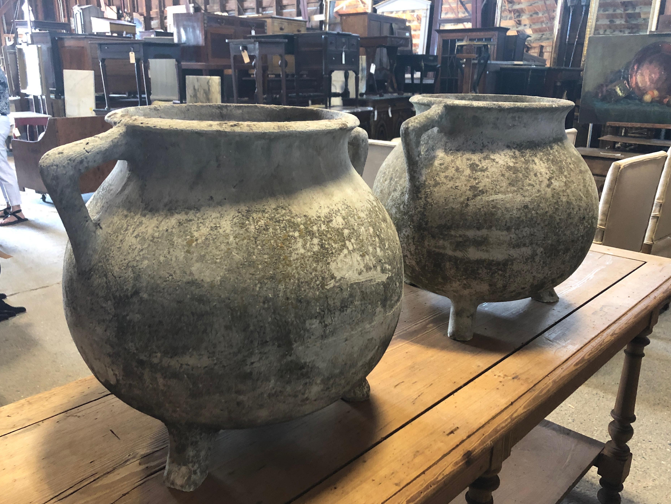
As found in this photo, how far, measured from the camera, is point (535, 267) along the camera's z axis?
3.62 feet

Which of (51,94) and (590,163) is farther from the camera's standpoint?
(51,94)

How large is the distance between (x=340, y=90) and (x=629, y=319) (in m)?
5.19

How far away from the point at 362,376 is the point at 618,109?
486cm

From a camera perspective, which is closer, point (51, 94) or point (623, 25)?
point (623, 25)

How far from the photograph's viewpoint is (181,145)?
674mm

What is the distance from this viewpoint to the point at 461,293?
3.79 feet

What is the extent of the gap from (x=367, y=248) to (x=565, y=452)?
1.36m

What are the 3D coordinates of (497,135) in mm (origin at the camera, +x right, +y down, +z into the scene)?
(318, -228, 1094)

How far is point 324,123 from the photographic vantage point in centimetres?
72

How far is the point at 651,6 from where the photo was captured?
5468 mm

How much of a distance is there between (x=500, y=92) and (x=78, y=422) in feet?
20.5

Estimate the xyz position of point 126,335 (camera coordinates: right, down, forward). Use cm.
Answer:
(-25, 10, 67)

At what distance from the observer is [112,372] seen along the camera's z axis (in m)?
0.71

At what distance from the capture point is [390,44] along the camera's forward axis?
706 cm

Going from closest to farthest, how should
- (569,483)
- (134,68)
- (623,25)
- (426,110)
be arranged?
(426,110), (569,483), (623,25), (134,68)

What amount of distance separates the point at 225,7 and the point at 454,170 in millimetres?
10641

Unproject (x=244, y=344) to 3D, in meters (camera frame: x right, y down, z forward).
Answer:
(-0.11, 0.11, 0.65)

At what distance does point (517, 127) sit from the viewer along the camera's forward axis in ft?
3.58

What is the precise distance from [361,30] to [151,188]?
23.4ft

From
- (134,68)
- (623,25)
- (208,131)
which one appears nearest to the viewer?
(208,131)

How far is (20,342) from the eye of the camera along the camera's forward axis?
2747 millimetres

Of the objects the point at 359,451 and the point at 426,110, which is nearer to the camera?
the point at 359,451
